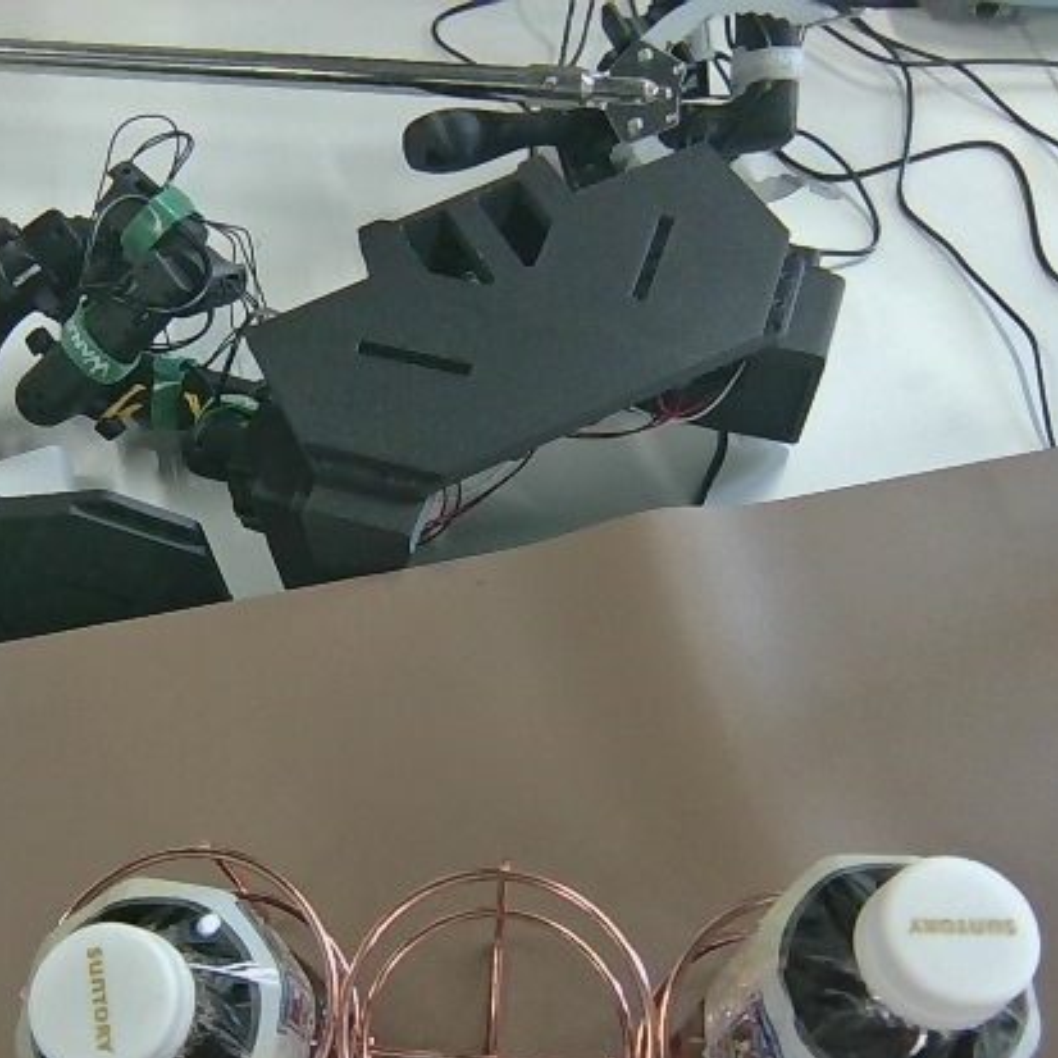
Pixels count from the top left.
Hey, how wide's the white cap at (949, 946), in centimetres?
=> It's about 3 cm across.
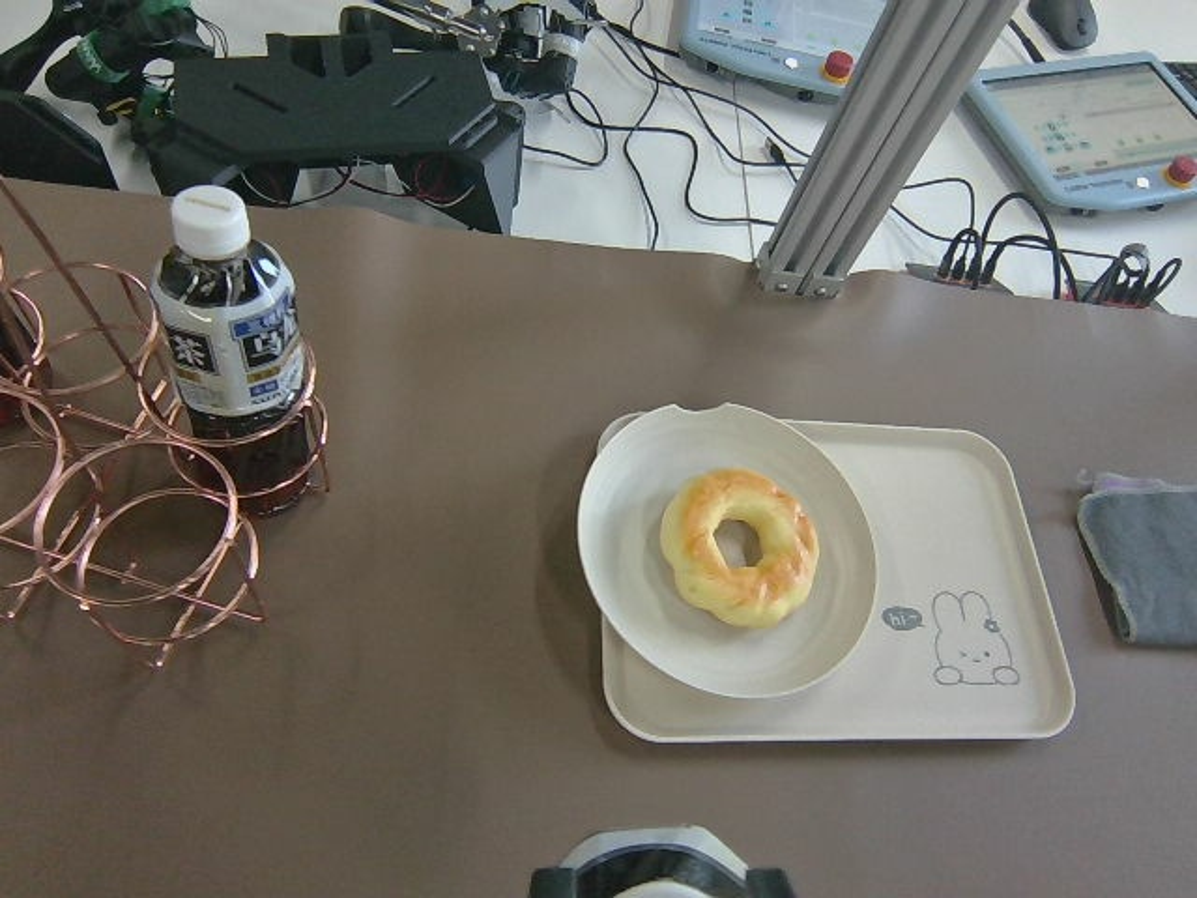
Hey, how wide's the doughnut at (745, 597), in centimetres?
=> It's about 10 cm across.
